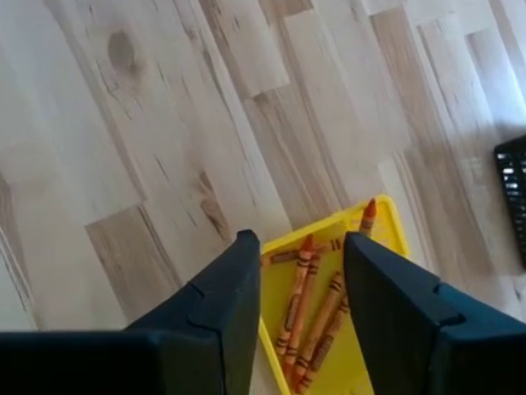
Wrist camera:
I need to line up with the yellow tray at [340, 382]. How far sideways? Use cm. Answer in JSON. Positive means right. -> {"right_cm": 4.3}
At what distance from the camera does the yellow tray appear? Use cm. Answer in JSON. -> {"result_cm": 30.4}
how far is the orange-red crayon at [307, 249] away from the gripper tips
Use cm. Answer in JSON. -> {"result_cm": 17.5}
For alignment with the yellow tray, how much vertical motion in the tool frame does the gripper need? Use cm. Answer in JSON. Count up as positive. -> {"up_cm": -19.7}
